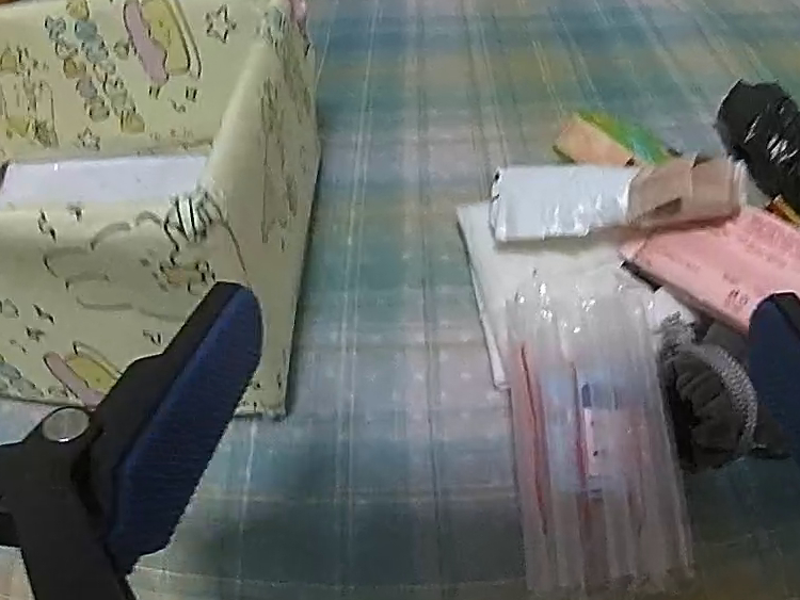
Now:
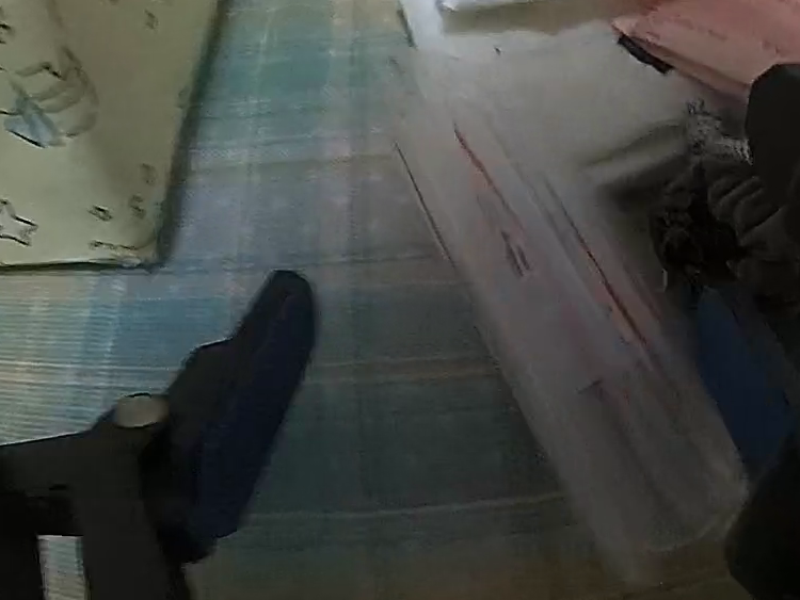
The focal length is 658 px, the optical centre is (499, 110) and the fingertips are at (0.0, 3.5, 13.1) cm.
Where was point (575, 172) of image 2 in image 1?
[588, 361]
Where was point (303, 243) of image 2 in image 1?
[393, 405]
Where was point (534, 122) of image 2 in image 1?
[560, 325]
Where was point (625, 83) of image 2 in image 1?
[627, 298]
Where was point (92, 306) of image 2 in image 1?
[232, 443]
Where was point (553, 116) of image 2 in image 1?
[577, 321]
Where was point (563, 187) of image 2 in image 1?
[579, 372]
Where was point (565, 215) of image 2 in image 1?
[580, 392]
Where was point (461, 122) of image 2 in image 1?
[511, 325]
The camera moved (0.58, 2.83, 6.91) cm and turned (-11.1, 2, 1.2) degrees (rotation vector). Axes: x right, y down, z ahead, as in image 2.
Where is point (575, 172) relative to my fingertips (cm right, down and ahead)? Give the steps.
Match in image 1: (588, 361)
Lens distortion: too large to triangulate
Depth by eye ≈ 15.4 cm
Right of the camera = (x - centre x) × depth / focal length = (575 - 499) × 15.4 / 658 = 1.8 cm
Down from the camera = (y - centre y) × depth / focal length = (172 - 110) × 15.4 / 658 = 1.5 cm
Offset = (right, down, depth) - fingertips = (1.8, 1.5, 15.4) - (0.0, 3.5, 13.1) = (1.8, -2.0, 2.3) cm
If I closed now, would that point be between the fingertips? no
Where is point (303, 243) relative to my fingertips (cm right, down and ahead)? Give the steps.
Match in image 1: (393, 405)
Lens distortion: noticeable, but triangulation still works here
With the camera's turn undone = (393, 405) rotated by (11.1, -2, -1.2) degrees = (381, 266)
Parallax in x = 381 - 303 = 78 px
Pixels from centre = 381 - 499 = -118 px
Depth = (focal length × move right - pixels from centre × move ahead) / parallax = (658 × 0.58 - (-118) × 6.91) / 78 = (381.64 - (-815.38)) / 78 = 1197.02 / 78 = 15.3 cm
Right of the camera ≈ -4.8 cm
Down from the camera ≈ 3.3 cm
Offset = (right, down, depth) - fingertips = (-4.8, 3.3, 15.3) - (0.0, 3.5, 13.1) = (-4.8, -0.2, 2.2) cm
If I closed now, would that point be between the fingertips? no
